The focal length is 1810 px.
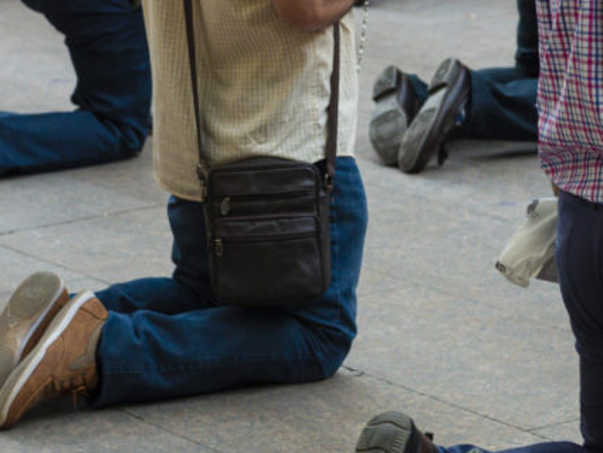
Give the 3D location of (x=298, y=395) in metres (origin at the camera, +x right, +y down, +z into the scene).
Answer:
(-0.01, 0.43, 4.68)

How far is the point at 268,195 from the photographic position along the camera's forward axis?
4.31 m

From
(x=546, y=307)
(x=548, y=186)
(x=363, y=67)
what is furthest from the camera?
(x=363, y=67)

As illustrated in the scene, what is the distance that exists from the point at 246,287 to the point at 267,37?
0.60 meters

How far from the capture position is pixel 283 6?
4.20 meters

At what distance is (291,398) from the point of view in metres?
4.66

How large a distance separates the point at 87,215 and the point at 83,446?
1931 mm

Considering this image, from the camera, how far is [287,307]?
464 centimetres

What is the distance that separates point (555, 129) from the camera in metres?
3.58

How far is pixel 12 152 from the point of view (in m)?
6.55

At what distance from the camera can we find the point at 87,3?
6587 mm

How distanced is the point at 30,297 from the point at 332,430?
0.82 m

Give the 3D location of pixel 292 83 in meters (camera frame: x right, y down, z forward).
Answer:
(-0.02, -0.34, 4.34)

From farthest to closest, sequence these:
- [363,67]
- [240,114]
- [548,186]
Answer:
[363,67]
[548,186]
[240,114]

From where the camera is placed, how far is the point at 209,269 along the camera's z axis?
445 cm

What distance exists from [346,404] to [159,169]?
2.50 feet

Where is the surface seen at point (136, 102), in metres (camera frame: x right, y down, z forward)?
(-0.62, -0.46, 6.79)

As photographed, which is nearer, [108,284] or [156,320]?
[156,320]

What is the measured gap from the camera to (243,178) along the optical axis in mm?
4304

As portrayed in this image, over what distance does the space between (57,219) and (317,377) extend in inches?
67.0

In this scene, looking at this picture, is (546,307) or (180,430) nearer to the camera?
(180,430)

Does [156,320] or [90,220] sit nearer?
[156,320]

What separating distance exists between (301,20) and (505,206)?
2.34 metres
